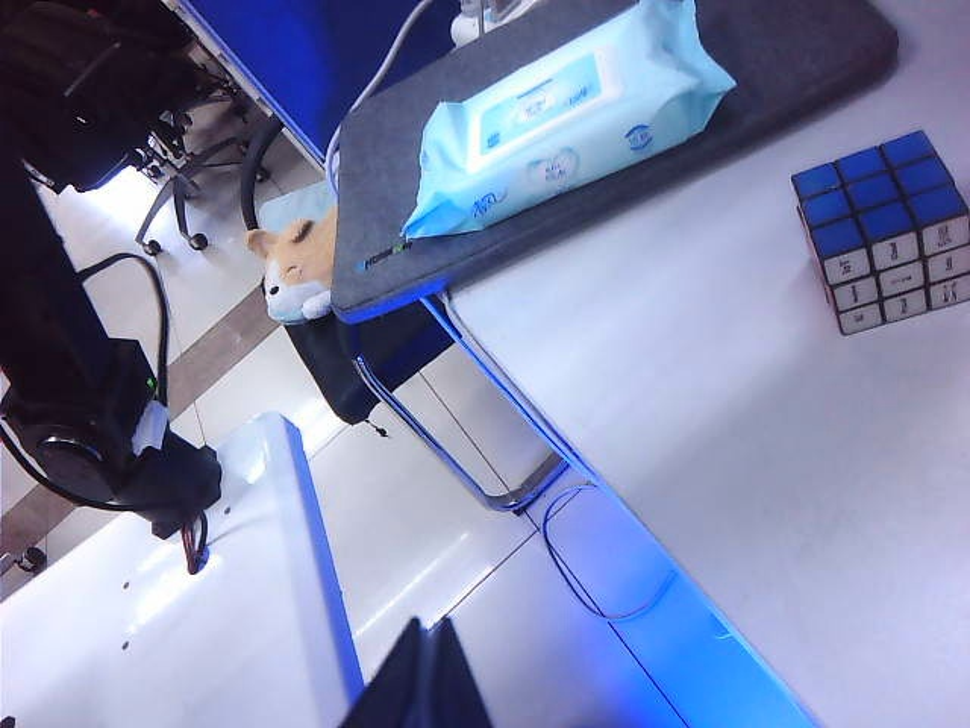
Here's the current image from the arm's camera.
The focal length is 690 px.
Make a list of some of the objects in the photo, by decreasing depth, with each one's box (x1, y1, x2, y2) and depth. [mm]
- black office chair: [0, 2, 241, 255]; 2238 mm
- corgi plush toy: [247, 208, 336, 325]; 1116 mm
- dark gray mat: [333, 0, 897, 323]; 435 mm
- light blue wipes package: [402, 0, 735, 240]; 425 mm
- blue rubik's cube: [793, 132, 970, 335]; 293 mm

